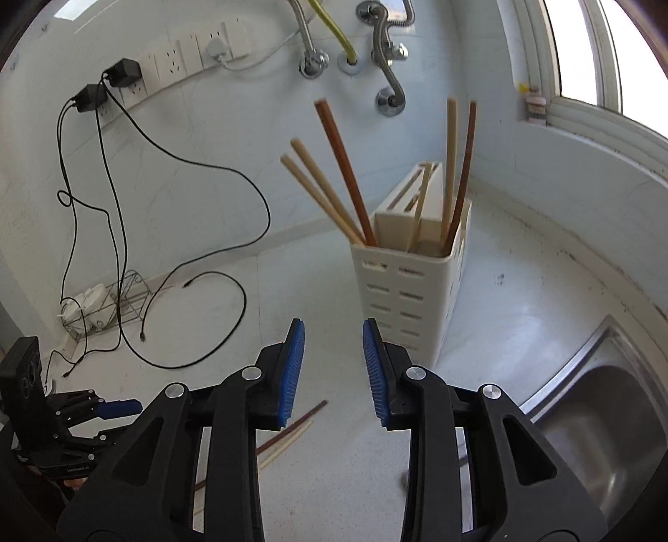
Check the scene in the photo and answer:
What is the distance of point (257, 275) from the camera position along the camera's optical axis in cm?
48.3

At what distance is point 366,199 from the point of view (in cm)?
55.4

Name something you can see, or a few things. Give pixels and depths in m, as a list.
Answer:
- holder [409,300]: 0.192 m

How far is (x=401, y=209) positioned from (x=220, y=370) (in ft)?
1.027

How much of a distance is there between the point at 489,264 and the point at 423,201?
239mm

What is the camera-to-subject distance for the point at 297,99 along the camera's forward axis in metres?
0.401

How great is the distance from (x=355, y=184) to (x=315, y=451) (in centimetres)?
25.3

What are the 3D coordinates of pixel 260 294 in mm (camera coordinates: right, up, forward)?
(-126, -54, 435)

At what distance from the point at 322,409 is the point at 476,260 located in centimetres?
33.5

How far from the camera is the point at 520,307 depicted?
290 millimetres

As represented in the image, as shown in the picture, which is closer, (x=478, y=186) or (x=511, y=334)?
(x=511, y=334)

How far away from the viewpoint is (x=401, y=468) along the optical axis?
7.09 inches

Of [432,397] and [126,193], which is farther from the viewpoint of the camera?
[126,193]

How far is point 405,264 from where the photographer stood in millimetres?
172

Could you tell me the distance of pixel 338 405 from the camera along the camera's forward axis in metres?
0.254

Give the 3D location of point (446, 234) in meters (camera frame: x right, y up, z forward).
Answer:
(0.092, 0.024, 0.192)

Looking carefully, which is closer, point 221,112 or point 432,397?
point 432,397

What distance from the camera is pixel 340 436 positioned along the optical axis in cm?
22.3
